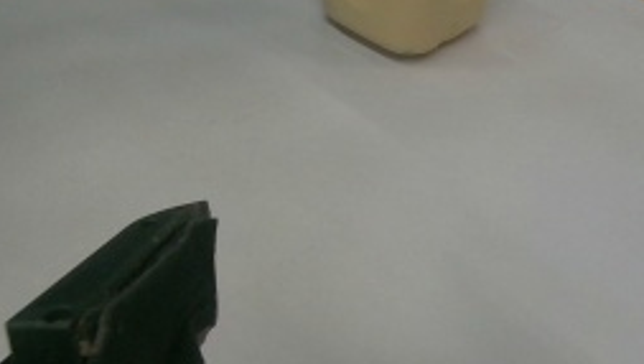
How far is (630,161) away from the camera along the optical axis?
254mm

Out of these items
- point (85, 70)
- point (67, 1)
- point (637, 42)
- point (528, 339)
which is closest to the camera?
point (528, 339)

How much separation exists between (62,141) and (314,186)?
0.387ft

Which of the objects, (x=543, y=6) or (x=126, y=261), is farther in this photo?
(x=543, y=6)

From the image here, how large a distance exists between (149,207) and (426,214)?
11.5cm

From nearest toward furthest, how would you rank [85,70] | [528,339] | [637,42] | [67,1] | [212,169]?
1. [528,339]
2. [212,169]
3. [85,70]
4. [637,42]
5. [67,1]

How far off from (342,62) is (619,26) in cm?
19.1

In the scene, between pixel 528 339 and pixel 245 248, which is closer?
pixel 528 339

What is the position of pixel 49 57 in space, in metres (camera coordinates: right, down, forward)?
(-0.143, -0.066, 0.317)

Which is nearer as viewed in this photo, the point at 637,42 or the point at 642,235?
the point at 642,235

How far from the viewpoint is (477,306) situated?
200 mm

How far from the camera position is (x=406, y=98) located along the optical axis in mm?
290

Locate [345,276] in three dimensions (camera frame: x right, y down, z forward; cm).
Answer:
(0.9, 3.6, 21.1)

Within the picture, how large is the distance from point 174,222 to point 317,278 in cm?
13.1

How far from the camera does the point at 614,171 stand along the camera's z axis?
9.79 inches

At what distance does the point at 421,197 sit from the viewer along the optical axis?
0.786ft

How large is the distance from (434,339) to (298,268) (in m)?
0.058

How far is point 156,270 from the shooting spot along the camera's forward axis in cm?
7.5

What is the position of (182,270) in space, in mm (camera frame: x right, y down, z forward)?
(-19, 13, 81)

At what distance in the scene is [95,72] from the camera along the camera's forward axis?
0.307 metres

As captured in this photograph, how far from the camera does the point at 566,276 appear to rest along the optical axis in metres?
0.207

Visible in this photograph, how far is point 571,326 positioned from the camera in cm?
19.2
